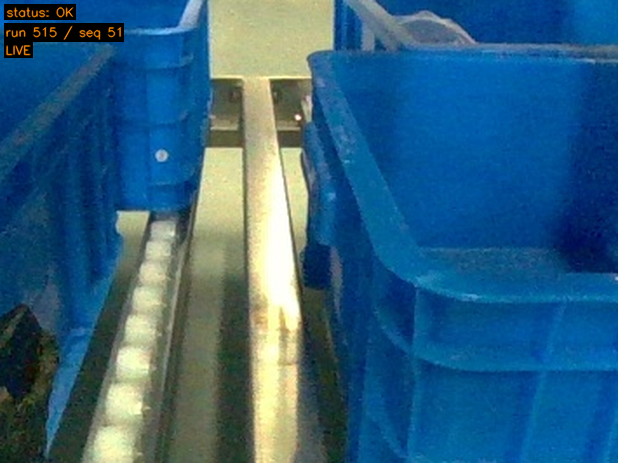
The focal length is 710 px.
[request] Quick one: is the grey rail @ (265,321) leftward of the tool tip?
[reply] Yes.
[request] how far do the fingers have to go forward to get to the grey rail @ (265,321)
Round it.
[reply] 29 cm.
